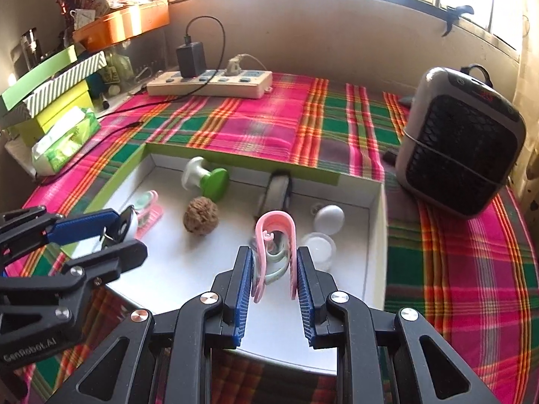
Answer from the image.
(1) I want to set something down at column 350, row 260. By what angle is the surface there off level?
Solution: 1°
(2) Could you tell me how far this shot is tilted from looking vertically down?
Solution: 40°
